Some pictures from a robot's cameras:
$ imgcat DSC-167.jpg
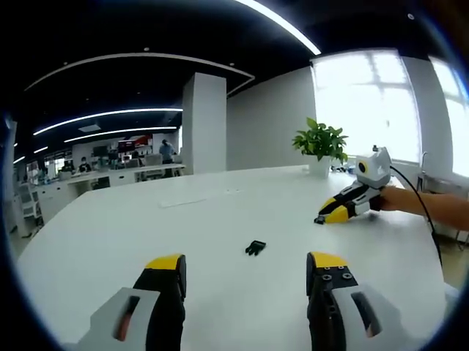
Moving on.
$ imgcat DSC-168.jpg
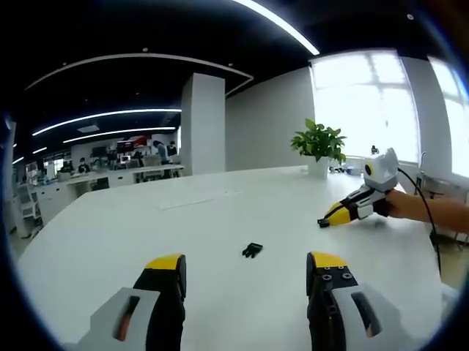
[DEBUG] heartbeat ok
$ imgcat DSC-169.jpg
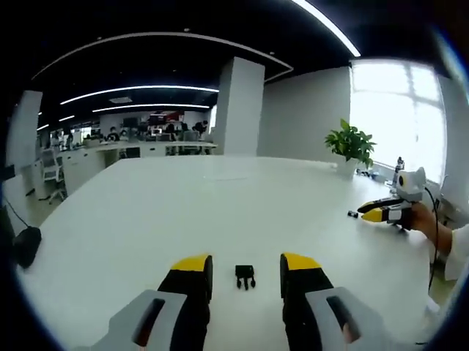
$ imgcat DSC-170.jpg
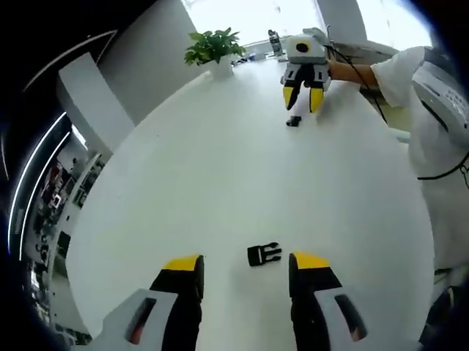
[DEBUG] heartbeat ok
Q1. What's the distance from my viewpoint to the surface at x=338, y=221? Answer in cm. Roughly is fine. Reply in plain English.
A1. That's 14 cm.

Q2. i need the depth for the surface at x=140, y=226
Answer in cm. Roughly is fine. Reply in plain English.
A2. Close to 23 cm.

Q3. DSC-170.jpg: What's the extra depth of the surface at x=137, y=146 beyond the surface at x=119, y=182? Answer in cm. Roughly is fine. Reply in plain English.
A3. It's 14 cm farther away.

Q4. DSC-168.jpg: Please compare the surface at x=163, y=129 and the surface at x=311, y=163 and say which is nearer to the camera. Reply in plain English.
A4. The surface at x=311, y=163 is the nearer one.

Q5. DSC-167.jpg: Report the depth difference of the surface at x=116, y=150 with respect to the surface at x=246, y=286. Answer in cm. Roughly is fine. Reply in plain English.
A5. Around 382 cm, I think.

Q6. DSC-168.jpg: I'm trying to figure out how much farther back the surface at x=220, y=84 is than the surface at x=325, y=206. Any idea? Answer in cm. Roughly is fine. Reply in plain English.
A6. The surface at x=220, y=84 is farther by 242 cm.

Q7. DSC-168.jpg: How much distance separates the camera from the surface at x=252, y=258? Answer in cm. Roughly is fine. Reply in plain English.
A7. Roughly 20 cm.

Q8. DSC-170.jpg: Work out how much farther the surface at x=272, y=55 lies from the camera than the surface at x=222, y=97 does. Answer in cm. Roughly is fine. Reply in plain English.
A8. 42 cm.

